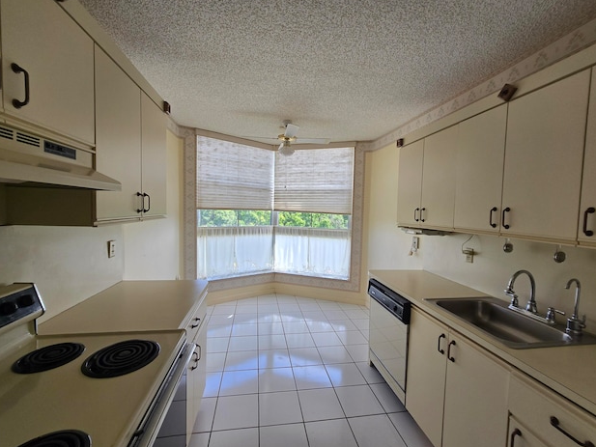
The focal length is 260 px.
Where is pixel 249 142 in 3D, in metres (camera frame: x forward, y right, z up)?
(4.17, -0.76, 1.27)

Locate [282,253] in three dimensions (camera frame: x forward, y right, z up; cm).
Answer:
(463, -27, -53)

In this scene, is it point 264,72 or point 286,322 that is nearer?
point 264,72

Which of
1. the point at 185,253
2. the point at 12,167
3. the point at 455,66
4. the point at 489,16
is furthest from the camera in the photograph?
the point at 185,253

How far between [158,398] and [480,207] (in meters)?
1.98

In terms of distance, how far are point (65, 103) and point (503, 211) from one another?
2180mm

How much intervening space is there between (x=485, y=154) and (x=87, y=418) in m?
2.25

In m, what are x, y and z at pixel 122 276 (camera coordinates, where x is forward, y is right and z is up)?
(2.16, -1.43, -0.43)

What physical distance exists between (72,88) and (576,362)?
7.70ft

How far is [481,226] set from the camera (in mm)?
1673

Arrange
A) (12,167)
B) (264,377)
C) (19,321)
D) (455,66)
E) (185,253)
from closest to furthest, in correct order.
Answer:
(12,167)
(19,321)
(455,66)
(264,377)
(185,253)

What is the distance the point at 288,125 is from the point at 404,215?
4.96ft

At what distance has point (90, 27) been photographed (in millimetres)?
1181

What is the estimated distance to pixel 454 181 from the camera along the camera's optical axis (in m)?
1.93

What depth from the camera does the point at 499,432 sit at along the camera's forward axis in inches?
44.9

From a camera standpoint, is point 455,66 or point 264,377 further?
point 264,377

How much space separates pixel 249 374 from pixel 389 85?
2.83 metres

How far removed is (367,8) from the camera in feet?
4.64

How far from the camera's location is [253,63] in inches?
77.9

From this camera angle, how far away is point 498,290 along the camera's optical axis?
75.0 inches

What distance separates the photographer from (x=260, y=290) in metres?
4.53

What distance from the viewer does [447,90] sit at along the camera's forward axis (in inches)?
91.1

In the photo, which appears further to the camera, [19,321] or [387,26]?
[387,26]
